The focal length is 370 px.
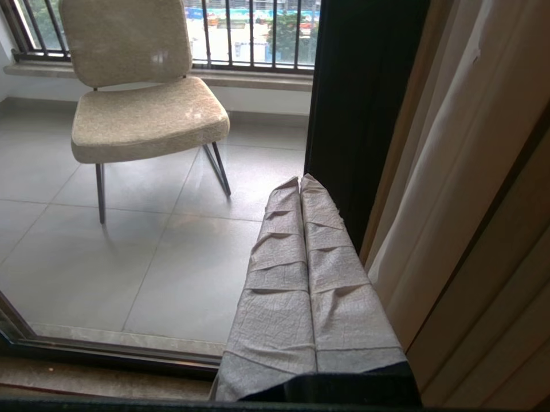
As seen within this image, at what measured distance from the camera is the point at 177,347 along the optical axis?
116.8 cm

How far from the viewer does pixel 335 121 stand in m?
0.55

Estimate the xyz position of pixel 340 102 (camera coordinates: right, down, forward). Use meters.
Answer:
(0.092, -0.145, 0.525)

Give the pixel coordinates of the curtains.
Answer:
(502, 189)

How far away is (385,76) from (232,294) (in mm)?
947

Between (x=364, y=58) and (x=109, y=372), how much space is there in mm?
1228

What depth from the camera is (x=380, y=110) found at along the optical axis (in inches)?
20.61

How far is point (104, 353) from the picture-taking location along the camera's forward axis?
1.17 m

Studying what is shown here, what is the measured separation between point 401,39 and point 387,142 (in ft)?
0.47

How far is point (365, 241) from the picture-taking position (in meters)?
0.68

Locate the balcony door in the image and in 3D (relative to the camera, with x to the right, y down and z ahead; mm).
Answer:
[359,96], at (117, -150, 517)

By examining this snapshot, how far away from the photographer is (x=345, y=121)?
1.781ft

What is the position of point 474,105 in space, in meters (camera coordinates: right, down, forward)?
(0.121, -0.061, 0.227)

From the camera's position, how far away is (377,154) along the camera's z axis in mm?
566

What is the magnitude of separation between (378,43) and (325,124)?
0.422 ft

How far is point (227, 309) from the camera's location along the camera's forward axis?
49.22 inches
